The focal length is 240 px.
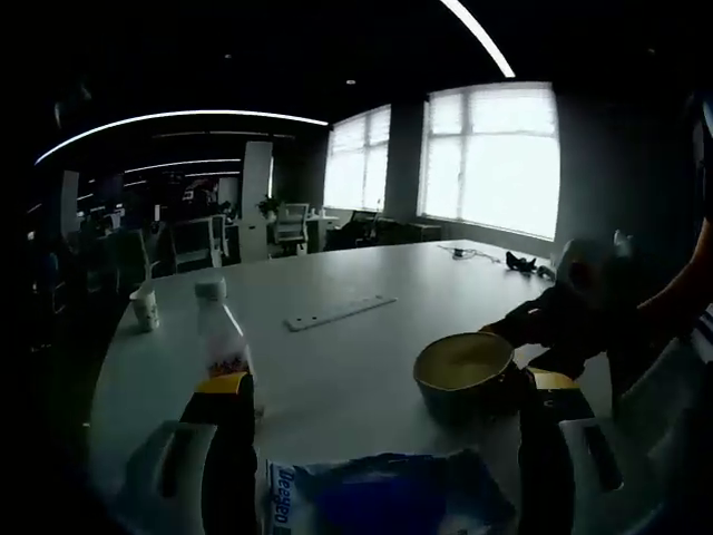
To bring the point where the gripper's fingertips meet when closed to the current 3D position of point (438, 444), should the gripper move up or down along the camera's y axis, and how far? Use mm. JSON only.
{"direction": "down", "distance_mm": 141}

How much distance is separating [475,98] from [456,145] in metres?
0.69

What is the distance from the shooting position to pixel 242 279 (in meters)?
0.67

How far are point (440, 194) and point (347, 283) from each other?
2.38m

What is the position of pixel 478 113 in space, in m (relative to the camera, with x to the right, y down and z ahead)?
(1.144, -1.888, 2.104)

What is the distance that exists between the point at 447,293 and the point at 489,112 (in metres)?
2.54

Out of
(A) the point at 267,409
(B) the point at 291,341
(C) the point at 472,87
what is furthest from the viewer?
(C) the point at 472,87

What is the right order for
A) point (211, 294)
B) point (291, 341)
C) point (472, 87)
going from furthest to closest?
1. point (472, 87)
2. point (291, 341)
3. point (211, 294)

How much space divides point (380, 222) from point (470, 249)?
167.9cm

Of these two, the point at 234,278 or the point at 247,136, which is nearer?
the point at 234,278

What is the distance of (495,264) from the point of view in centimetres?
115.0

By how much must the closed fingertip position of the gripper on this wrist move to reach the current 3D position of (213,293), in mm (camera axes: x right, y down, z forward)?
(-143, -35, 45)

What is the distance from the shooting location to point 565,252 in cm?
16.1

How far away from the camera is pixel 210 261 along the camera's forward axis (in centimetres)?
173.8

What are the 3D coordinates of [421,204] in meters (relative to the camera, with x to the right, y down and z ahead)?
(0.529, -0.903, 2.893)

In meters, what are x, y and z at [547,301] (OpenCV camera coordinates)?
(0.166, 0.026, 0.192)

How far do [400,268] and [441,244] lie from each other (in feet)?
2.58

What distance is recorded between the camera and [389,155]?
10.264 feet

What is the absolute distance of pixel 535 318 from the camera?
189mm

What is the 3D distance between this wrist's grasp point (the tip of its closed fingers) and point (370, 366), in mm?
249

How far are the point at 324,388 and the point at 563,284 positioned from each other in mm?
313

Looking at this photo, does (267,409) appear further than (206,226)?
No

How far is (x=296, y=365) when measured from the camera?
0.34 meters

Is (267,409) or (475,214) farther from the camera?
(475,214)

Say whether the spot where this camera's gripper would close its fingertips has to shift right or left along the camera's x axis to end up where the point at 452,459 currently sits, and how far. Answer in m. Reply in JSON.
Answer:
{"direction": "right", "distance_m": 0.078}

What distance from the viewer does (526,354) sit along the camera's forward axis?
38.4 centimetres

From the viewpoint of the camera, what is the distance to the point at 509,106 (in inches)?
70.91
